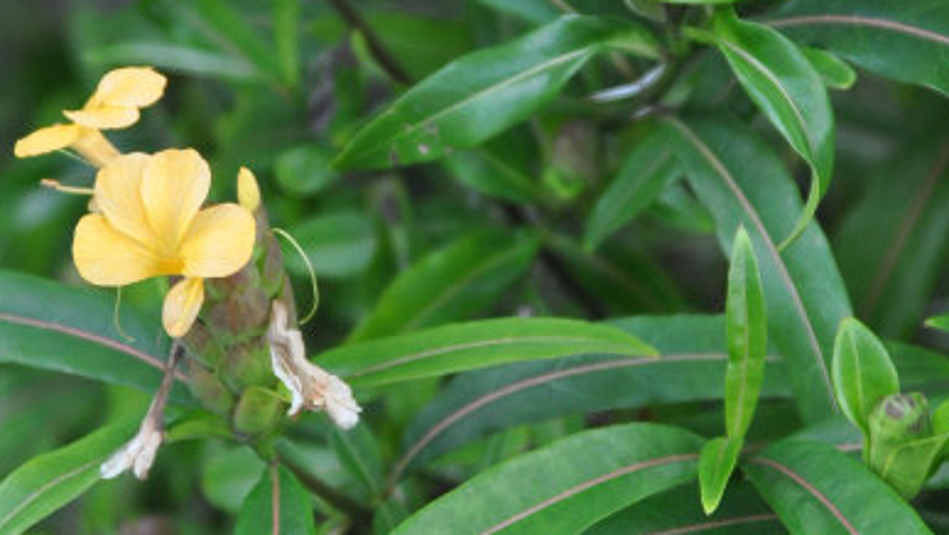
Depth estimate for the yellow flower seen at (160, 231), please.
494 mm
I want to know how far point (624, 447) is from the yellow flower seen at (160, 231).
100 mm
Between point (523, 153) and the cone-shaped flower bud seen at (261, 342), what's closest to the camera?
The cone-shaped flower bud seen at (261, 342)
